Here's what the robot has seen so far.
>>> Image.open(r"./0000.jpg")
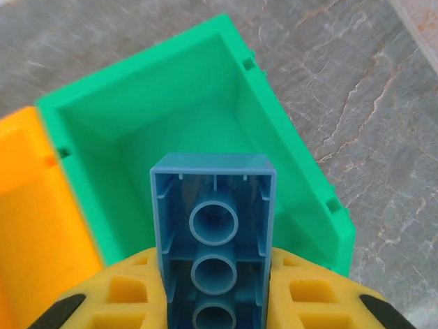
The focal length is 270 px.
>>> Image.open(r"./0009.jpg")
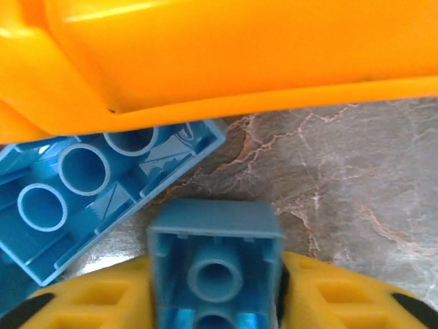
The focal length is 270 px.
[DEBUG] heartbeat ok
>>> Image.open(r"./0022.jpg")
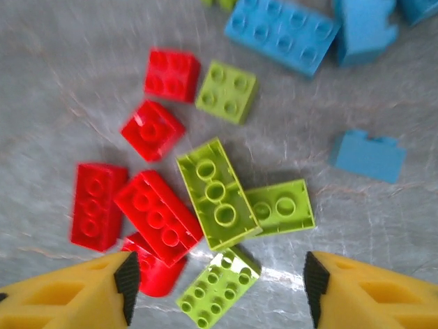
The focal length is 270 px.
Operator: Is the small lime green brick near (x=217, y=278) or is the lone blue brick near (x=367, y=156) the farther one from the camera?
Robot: the small lime green brick
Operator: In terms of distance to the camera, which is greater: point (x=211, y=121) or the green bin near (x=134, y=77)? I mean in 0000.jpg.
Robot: point (x=211, y=121)
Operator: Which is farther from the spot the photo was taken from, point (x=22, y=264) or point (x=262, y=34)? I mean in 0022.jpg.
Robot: point (x=22, y=264)
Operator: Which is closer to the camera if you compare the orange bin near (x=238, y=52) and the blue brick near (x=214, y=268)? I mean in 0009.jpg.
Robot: the orange bin
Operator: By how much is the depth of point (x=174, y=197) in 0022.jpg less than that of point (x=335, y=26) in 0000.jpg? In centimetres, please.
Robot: 4 cm
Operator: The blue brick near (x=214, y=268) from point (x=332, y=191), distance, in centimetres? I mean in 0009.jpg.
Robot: 4 cm
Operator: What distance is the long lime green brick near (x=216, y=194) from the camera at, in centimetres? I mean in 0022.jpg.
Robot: 18 cm
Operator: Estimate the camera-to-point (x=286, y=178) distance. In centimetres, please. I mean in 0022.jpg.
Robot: 19 cm
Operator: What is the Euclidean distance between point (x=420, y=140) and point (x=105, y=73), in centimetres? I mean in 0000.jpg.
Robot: 25 cm
